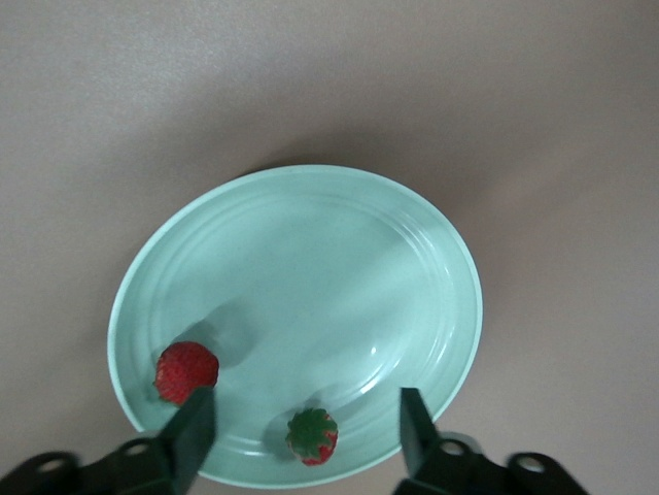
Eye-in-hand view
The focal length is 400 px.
What depth does the camera see the plate at (x=299, y=258) at (mm)? Leave out the unit. Answer: 215
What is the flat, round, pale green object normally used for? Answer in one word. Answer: Serving
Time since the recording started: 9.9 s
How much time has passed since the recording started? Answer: 9.9 s have passed since the recording started.
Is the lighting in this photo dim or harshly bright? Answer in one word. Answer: Dim
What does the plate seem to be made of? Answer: The plate seems to be made of smooth, shiny plastic.
Estimate depth: the spot at pixel (x=601, y=263). (Unit: mm) Leave out the unit. Answer: 265
Check whether the distance from the camera to the spot at pixel (x=168, y=392) exceeds 300 mm. Answer: no
the depth at the spot at pixel (x=28, y=52) (mm)? Leave out the unit. Answer: 163
